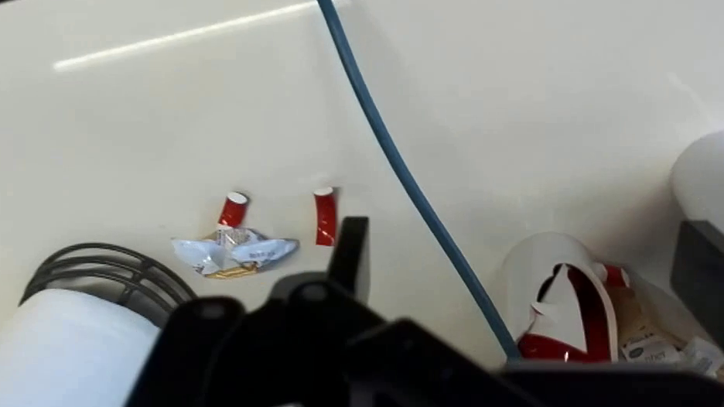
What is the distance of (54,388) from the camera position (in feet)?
1.399

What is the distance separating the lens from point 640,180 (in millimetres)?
421

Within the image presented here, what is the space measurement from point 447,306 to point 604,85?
0.235m

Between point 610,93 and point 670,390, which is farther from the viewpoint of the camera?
point 610,93

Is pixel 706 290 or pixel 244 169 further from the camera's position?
pixel 244 169

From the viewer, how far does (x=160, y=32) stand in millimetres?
413

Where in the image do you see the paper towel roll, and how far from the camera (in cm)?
(61, 377), 43.4 cm

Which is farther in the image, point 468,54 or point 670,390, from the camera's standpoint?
point 468,54

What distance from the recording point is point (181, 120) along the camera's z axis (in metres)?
0.449

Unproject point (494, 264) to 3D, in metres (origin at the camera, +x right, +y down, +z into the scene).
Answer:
(0.114, 0.052, 0.481)

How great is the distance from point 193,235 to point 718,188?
409 mm

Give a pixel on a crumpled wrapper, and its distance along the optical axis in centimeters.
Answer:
(235, 251), 47.1 centimeters

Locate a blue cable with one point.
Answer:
[384,137]

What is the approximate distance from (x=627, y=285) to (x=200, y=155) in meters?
0.358

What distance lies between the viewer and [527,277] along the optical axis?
1.394 ft

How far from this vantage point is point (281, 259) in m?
0.508

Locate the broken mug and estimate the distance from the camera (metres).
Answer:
[526, 269], 0.435 metres

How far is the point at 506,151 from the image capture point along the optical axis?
424 mm

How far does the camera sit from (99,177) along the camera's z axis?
0.488 m

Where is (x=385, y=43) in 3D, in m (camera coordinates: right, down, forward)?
(0.017, -0.112, 0.393)

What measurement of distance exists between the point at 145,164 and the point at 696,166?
1.382ft
